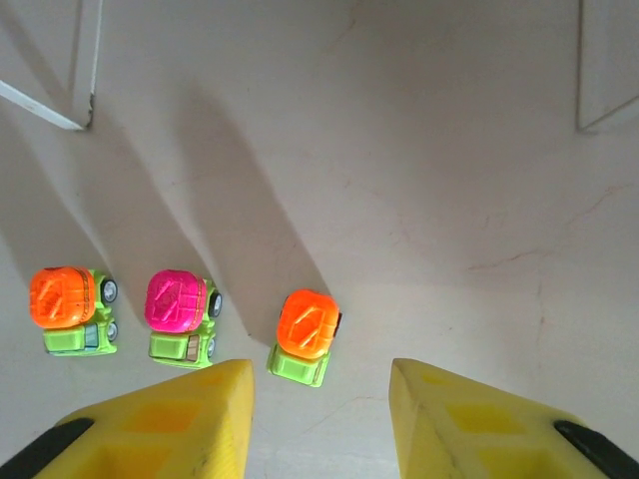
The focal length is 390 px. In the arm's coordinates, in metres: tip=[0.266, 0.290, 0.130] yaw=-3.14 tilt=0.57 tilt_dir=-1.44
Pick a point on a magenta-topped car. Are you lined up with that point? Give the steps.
Magenta-topped car: at (181, 317)
Going straight down, the gripper lands at: (336, 333)
Gap right in the image ≈ -0.072 m
Gap up in the image ≈ 0.005 m
Image right, in the arm's axes = (cos(yaw), sin(yaw)) = (cos(-3.14), sin(-3.14)) = (-1.000, -0.002)
Image up, in the arm's axes = (-sin(yaw), cos(yaw)) = (0.002, -1.000)
Move = gap right · image right + gap up · image up = -0.072 · (-1.000, -0.002) + 0.005 · (0.002, -1.000) = (0.072, -0.005) m
Goal = tip + move = (0.266, 0.290) + (0.072, -0.005) = (0.338, 0.285) m
Distance to move = √(0.072² + (-0.005)²) = 0.072 m
Lined up (within 0.02 m)? 0.072 ≥ 0.02, so no
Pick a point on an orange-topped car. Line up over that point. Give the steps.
Orange-topped car: at (71, 309)
Going straight down, the gripper lands at: (336, 333)
Gap right in the image ≈ -0.126 m
Gap up in the image ≈ 0.008 m
Image right, in the arm's axes = (cos(yaw), sin(yaw)) = (cos(-3.14), sin(-3.14)) = (-1.000, -0.002)
Image up, in the arm's axes = (-sin(yaw), cos(yaw)) = (0.002, -1.000)
Move = gap right · image right + gap up · image up = -0.126 · (-1.000, -0.002) + 0.008 · (0.002, -1.000) = (0.126, -0.008) m
Goal = tip + move = (0.266, 0.290) + (0.126, -0.008) = (0.392, 0.282) m
Distance to move = √(0.126² + (-0.008)²) = 0.126 m
Lined up already (within 0.02 m)? 0.126 ≥ 0.02, so no
